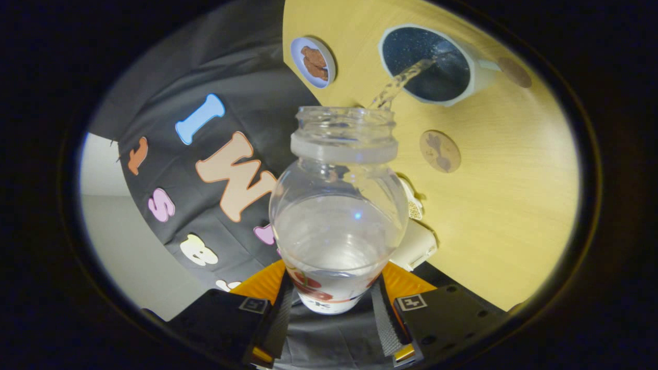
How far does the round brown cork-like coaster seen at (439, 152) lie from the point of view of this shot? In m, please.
0.229m
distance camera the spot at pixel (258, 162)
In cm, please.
69.0cm
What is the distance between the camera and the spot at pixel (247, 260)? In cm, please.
78.4cm
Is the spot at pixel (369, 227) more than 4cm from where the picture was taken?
Yes
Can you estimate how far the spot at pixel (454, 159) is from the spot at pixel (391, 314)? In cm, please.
24.7cm
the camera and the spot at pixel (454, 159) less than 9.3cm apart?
No
